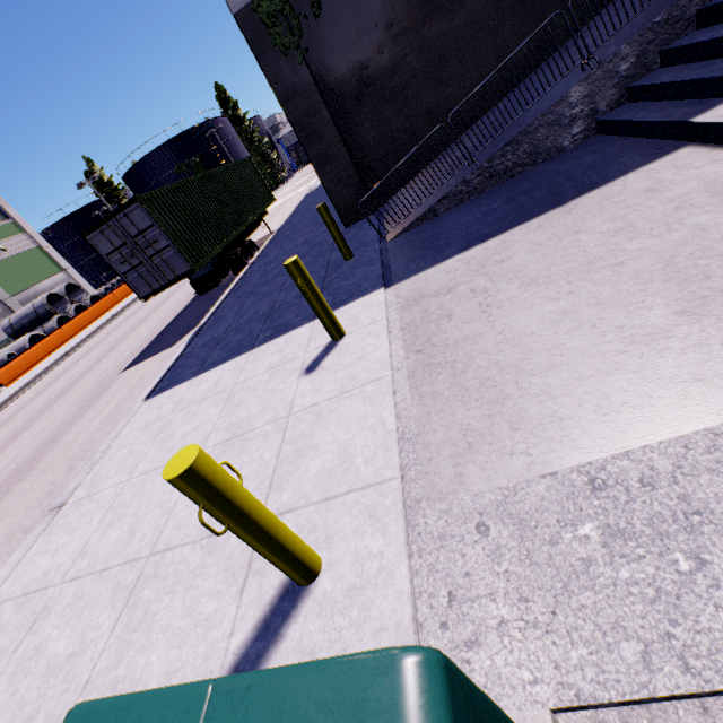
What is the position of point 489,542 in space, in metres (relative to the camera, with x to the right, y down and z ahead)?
(0.72, 1.02, 2.03)

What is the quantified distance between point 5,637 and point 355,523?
3.73 m

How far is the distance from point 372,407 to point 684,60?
6921mm

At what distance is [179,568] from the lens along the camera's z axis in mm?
2984

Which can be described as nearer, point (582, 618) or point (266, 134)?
point (582, 618)

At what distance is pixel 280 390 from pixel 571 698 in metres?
3.74

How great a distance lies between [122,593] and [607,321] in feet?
15.1

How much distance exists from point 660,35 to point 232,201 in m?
13.8

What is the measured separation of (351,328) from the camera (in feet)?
16.2

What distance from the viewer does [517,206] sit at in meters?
5.50

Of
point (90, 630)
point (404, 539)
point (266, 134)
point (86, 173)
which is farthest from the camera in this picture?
point (266, 134)

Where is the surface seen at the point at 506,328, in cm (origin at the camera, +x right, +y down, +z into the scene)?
(136, -31, 339)

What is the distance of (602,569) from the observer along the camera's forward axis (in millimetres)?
1700

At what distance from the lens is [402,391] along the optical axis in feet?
11.2

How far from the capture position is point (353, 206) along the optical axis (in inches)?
384

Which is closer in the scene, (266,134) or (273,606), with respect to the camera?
(273,606)

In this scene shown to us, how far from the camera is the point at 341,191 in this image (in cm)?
957

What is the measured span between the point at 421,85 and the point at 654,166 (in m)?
6.41

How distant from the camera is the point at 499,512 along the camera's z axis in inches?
83.6

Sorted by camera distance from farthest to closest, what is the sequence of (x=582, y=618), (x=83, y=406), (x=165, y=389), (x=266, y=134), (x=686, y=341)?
1. (x=266, y=134)
2. (x=83, y=406)
3. (x=165, y=389)
4. (x=686, y=341)
5. (x=582, y=618)

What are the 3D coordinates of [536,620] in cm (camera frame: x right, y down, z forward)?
(81, 120, 168)

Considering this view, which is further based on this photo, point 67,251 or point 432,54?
point 67,251

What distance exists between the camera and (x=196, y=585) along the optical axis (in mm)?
2756
